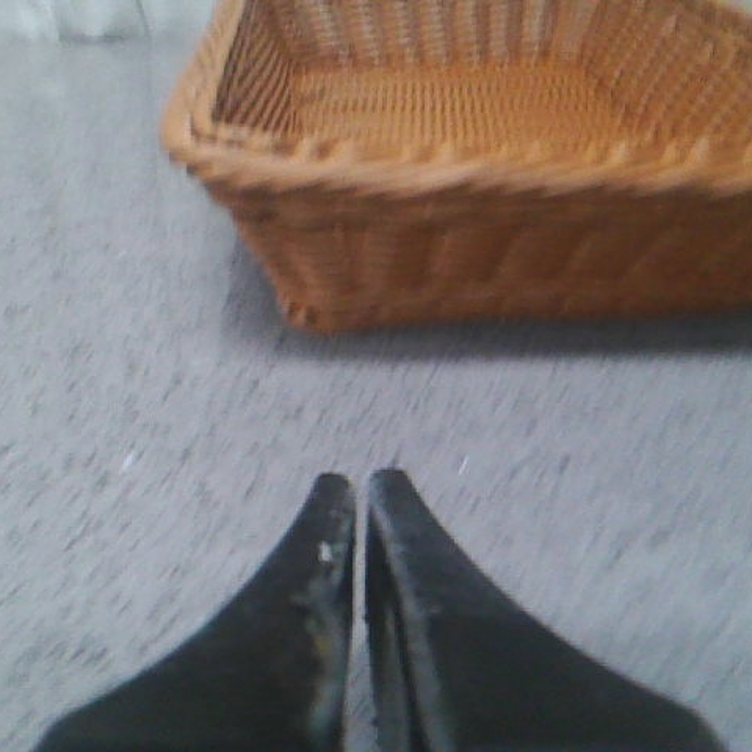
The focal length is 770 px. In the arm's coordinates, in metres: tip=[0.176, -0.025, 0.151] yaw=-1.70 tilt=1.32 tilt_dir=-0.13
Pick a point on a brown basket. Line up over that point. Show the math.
Brown basket: pixel (422, 160)
Going straight down, the gripper lands at: (340, 728)
Error right in the image ≈ 0.014 m
Error up in the image ≈ 0.106 m
Image right, in the arm's axes = (cos(yaw), sin(yaw)) = (cos(-1.70), sin(-1.70)) = (-0.129, -0.992)
Image up, in the arm's axes = (-sin(yaw), cos(yaw)) = (0.992, -0.129)
Move = error right × image right + error up × image up = 0.014 × (-0.129, -0.992) + 0.106 × (0.992, -0.129) = (0.103, -0.028) m
Target = tip + move = (0.176, -0.025) + (0.103, -0.028) = (0.279, -0.053) m
Length of the move = √(0.103² + (-0.028)²) = 0.107 m
Lined up before moving (within 0.02 m)? 0.107 ≥ 0.02, so no
